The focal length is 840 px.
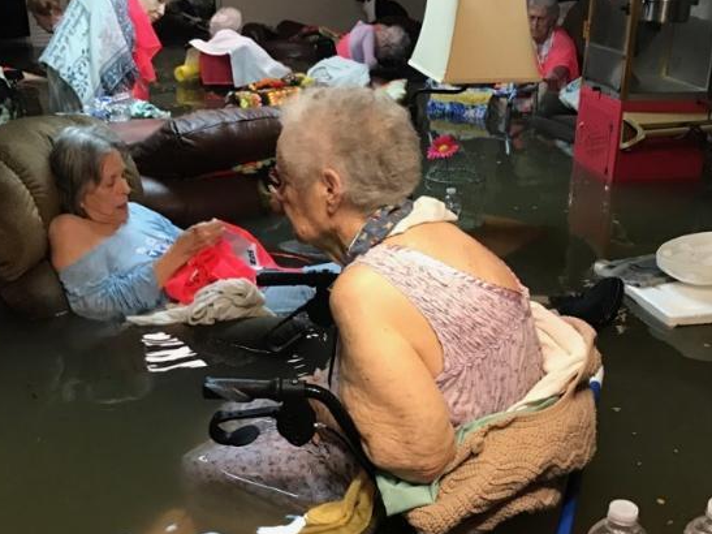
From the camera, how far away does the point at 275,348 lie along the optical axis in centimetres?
232

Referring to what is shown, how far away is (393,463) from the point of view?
1354 mm

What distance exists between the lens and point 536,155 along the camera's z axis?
416cm

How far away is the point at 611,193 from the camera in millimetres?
3634

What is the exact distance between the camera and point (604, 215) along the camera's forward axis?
339 centimetres

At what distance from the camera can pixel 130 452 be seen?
6.37 feet

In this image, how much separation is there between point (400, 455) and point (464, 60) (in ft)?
5.54

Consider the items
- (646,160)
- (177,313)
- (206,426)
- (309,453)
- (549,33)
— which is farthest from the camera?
(549,33)

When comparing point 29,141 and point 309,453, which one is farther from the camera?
point 29,141

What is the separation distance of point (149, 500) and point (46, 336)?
2.75ft

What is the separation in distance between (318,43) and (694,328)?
4499 millimetres

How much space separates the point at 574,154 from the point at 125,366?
2.59m

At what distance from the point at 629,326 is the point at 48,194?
5.61 ft

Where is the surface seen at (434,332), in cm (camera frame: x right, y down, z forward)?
(13, 11, 139)

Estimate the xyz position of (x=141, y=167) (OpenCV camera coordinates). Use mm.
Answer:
(-762, -353, 3000)

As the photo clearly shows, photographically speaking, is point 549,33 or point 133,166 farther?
point 549,33

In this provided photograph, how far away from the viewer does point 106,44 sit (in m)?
3.82

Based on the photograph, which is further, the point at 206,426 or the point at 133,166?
the point at 133,166

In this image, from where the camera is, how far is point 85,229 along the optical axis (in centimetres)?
235

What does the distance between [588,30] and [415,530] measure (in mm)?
3028

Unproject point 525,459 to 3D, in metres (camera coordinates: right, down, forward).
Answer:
(0.29, 0.32, 1.42)

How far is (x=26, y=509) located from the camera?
1767 mm

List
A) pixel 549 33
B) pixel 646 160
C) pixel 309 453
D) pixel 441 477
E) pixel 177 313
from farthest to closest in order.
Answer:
pixel 549 33 → pixel 646 160 → pixel 177 313 → pixel 309 453 → pixel 441 477
